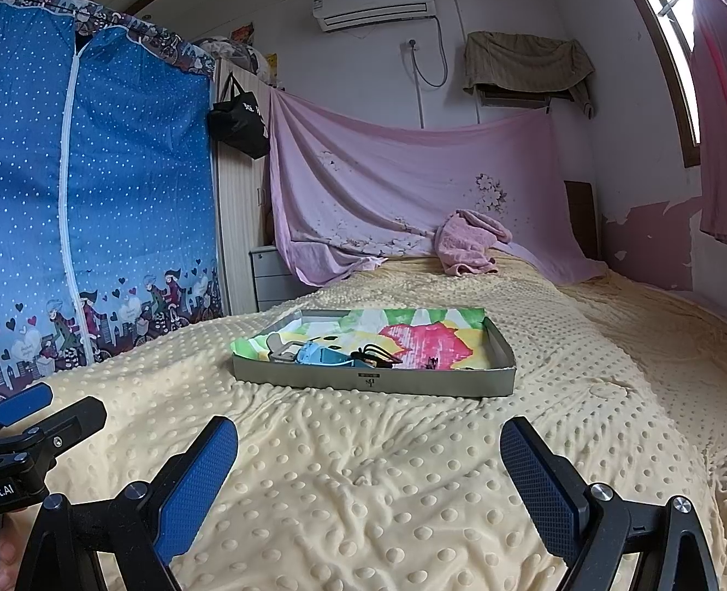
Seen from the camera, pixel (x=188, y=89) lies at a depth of 1090 millimetres.
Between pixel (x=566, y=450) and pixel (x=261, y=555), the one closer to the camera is pixel (x=261, y=555).
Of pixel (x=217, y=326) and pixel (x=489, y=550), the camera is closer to pixel (x=489, y=550).
